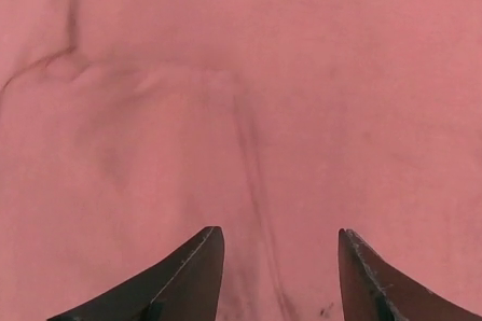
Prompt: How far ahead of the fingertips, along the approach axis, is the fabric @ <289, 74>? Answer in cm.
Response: 10.2 centimetres

